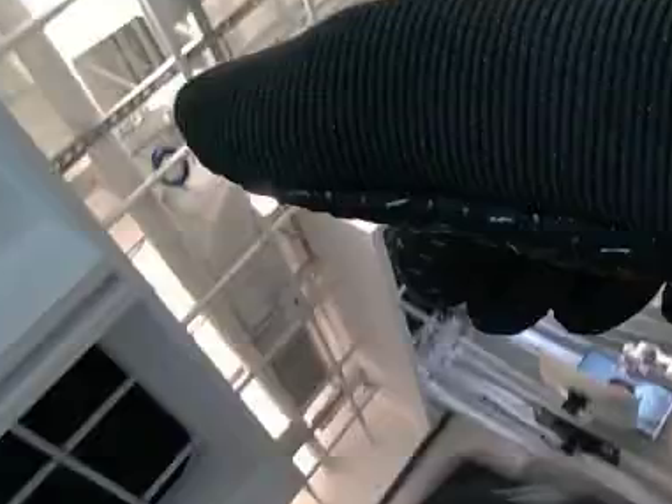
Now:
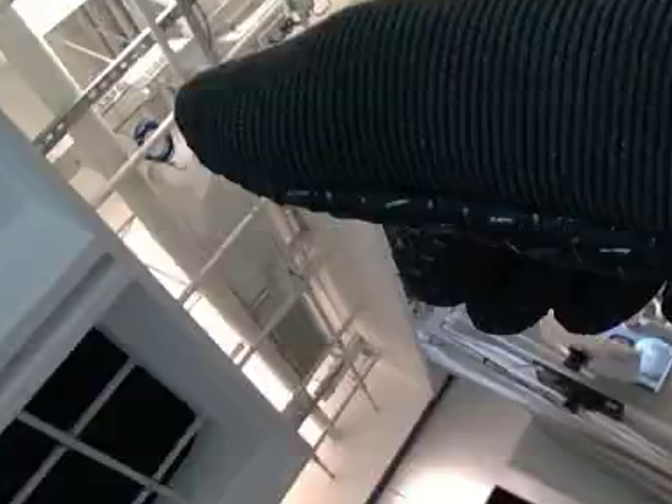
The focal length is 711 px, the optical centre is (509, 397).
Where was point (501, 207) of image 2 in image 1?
on the gripper
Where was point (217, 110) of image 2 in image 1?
on the gripper
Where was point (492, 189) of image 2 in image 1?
on the gripper
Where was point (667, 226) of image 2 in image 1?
on the gripper
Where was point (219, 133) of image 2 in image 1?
on the gripper
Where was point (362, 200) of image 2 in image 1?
on the gripper
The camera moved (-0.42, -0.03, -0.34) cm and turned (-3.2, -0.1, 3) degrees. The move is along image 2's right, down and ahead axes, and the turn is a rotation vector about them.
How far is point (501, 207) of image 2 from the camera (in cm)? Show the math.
Same point in image 1: it moves with the camera, so can't triangulate
Depth ≈ 7.5 cm
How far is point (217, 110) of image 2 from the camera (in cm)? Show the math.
Same point in image 1: it moves with the camera, so can't triangulate
Depth ≈ 8.5 cm
